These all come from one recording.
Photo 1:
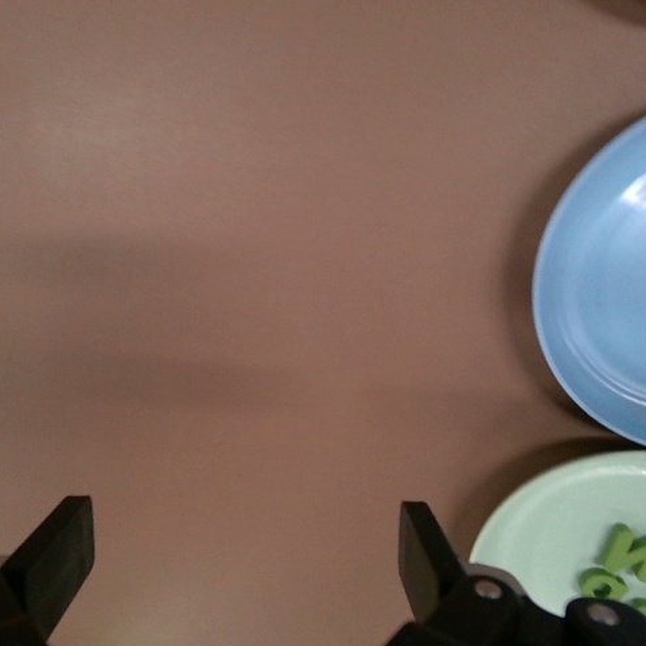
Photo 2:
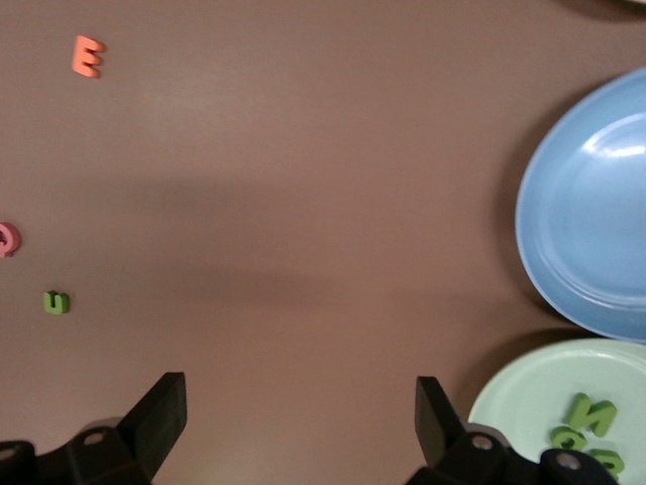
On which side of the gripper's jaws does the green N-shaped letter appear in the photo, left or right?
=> right
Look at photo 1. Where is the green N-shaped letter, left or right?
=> right
